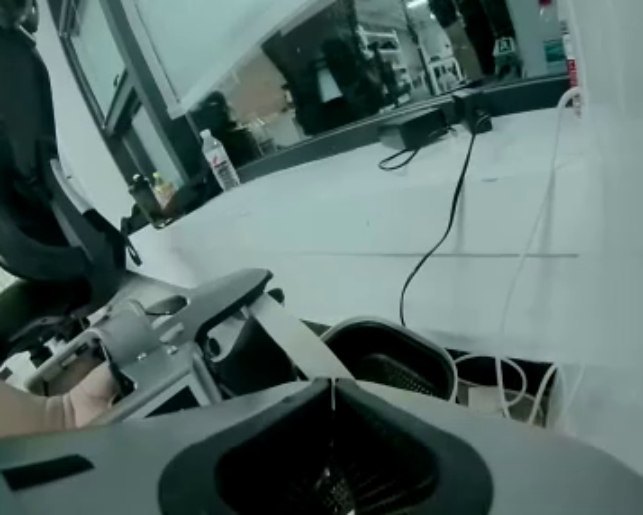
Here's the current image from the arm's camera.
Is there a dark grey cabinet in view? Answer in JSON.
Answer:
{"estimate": false}
How far is the basket at <391, 357> located from point <561, 397>, in inches? Answer in JSON.
Answer:
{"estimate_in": 10}
